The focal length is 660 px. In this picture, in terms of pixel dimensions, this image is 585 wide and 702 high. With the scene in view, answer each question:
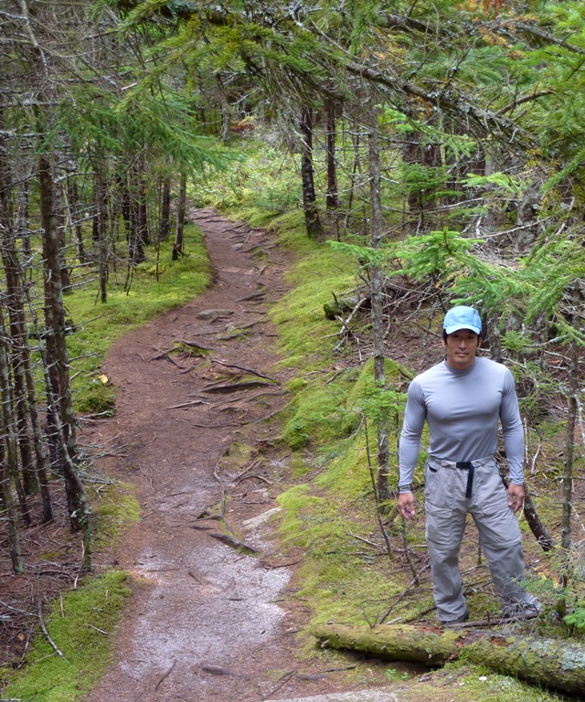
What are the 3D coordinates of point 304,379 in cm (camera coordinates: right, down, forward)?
(24, 57, 1305)

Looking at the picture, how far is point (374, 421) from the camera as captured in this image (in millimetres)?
6785

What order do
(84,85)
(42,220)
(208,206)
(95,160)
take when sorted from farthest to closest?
(208,206) → (42,220) → (95,160) → (84,85)

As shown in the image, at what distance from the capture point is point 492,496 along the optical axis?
455cm

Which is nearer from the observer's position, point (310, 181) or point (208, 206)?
point (310, 181)

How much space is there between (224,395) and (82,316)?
20.0 ft

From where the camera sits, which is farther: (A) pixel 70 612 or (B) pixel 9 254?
(B) pixel 9 254

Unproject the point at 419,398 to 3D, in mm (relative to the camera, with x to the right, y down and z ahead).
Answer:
(896, 333, 4668)

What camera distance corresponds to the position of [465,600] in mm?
5379

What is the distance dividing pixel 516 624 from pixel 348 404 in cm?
496

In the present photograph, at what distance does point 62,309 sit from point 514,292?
220 inches

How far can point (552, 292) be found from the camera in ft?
12.4

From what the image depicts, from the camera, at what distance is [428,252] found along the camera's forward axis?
4.13 metres

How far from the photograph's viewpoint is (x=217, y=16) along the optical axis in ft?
14.1

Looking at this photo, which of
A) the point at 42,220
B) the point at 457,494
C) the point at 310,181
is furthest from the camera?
the point at 310,181

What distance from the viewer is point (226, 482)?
10516 mm

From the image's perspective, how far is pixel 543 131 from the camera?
3812 millimetres

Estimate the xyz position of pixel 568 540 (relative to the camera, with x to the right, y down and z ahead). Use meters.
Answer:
(1.83, 1.26, 4.38)

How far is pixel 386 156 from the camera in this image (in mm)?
11648

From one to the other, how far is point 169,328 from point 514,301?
13461 mm

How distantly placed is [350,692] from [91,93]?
16.4 feet

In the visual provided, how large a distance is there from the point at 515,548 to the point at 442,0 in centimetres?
408

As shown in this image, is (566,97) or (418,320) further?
(418,320)
